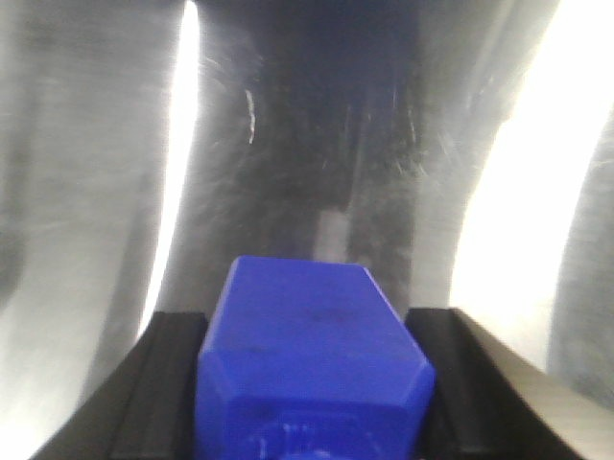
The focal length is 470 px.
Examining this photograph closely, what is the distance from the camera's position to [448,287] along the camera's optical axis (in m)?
0.235

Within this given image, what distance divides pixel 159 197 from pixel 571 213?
207 millimetres

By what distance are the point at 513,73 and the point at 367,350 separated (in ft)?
0.700

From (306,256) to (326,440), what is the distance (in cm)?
16.2

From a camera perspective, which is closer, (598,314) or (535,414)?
(535,414)

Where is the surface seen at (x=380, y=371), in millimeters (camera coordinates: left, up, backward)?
(-12, -27, -80)

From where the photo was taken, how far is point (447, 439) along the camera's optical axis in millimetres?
74

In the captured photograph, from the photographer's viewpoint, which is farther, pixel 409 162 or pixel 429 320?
pixel 409 162

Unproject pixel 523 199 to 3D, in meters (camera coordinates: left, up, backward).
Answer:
(-0.109, 0.007, -0.241)

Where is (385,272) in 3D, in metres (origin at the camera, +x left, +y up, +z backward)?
(-0.038, -0.029, -0.233)

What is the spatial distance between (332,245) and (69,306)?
0.130 metres

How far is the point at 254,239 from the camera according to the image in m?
0.235

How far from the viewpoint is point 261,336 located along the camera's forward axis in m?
0.085

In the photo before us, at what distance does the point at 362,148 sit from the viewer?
0.240m

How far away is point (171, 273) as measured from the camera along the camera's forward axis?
0.762 ft

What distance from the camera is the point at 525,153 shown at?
24.4 cm

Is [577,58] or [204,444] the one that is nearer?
[204,444]

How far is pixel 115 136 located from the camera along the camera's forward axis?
9.35 inches

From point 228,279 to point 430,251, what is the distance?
0.471ft

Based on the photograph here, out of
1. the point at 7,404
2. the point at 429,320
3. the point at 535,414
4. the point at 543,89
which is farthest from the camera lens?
the point at 543,89

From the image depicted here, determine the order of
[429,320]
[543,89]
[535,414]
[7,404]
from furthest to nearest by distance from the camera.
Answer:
[543,89]
[7,404]
[429,320]
[535,414]

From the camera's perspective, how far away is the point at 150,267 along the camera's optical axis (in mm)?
232

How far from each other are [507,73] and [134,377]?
0.235 m
